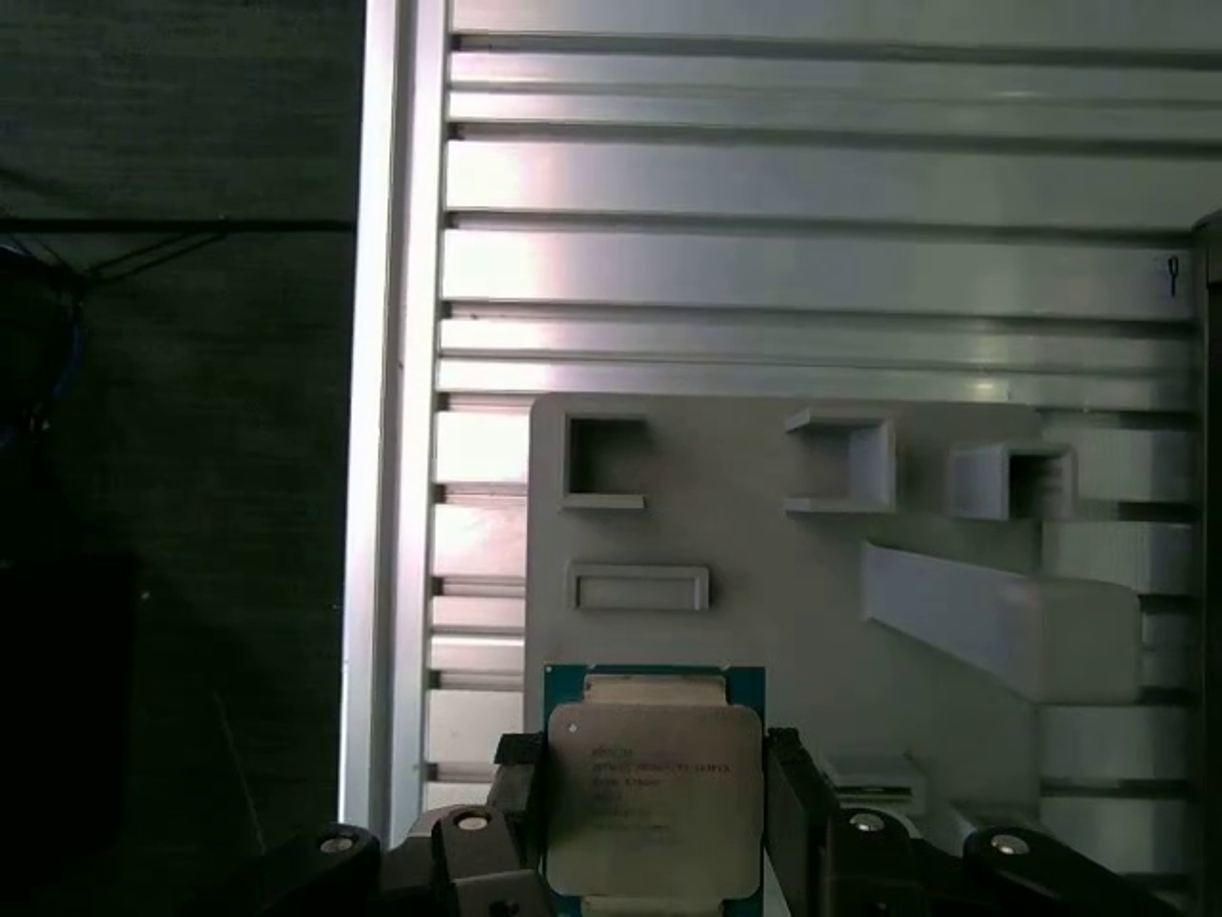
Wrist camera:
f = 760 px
### What size is the shallow rectangular pocket seen at <642, 589> along its longest edge? Roughly is fine. Reply in plain English.
The overall length of the shallow rectangular pocket seen at <642, 589> works out to 2 inches.

### Can you tell me whether the grey plastic fixture seen at <800, 574> or the slanted post seen at <995, 623> is closer to the camera? Reply in plain English.
Between the grey plastic fixture seen at <800, 574> and the slanted post seen at <995, 623>, the one more in the foreground is the slanted post.

### Pick the nearer of the cpu seen at <657, 803> and the slatted aluminium table seen at <766, 251>. Reply in plain English.
Comparing how far the cpu seen at <657, 803> and the slatted aluminium table seen at <766, 251> are from the camera, the nearer is the cpu.

